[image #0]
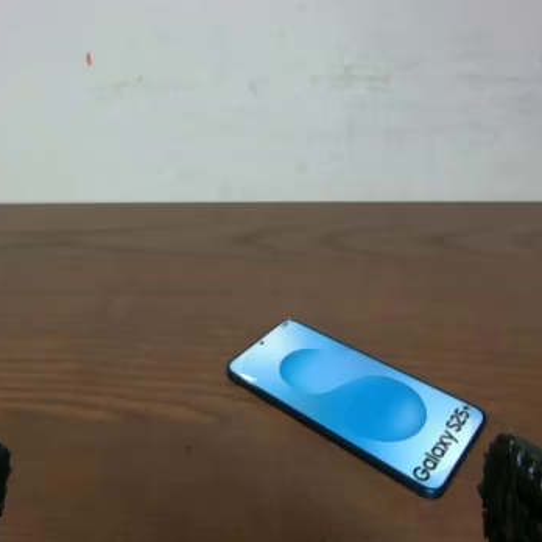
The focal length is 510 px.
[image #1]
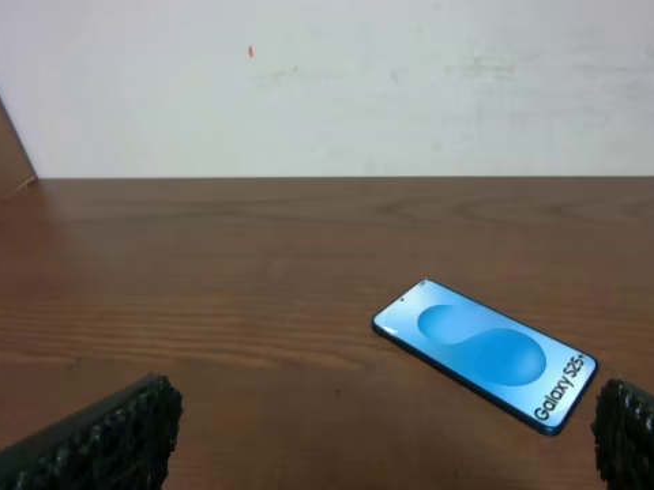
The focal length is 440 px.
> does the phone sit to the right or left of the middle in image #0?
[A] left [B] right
[B] right
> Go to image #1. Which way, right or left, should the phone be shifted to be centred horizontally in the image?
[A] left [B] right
[A] left
